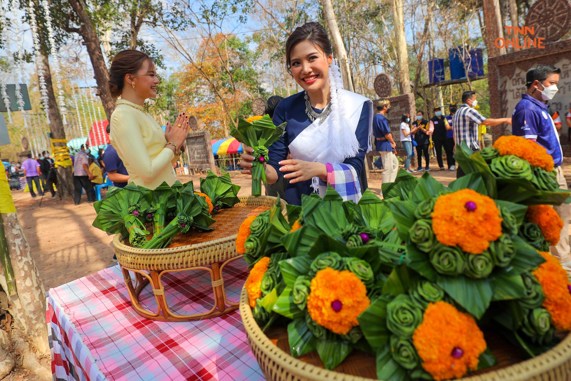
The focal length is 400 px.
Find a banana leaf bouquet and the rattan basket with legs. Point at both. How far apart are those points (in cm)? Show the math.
Banana leaf bouquet: at (259, 143), depth ~ 116.3 cm
Rattan basket with legs: at (188, 259), depth ~ 101.1 cm
Gap across the image ~ 35.6 cm
Depth gap = 116.3 - 101.1 = 15.2 cm
Straight-line distance = sqrt(gap across the image**2 + depth gap**2) = sqrt(35.6**2 + 15.2**2) = 38.7 cm
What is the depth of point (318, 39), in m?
1.23
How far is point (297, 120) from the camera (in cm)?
136.9
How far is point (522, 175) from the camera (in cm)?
64.2
